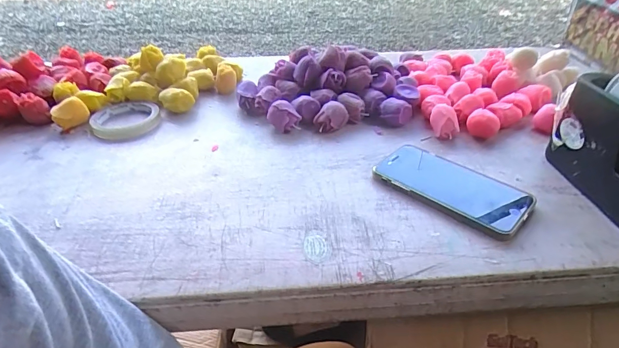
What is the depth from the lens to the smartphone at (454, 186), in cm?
43.5
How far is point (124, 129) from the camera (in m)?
0.554
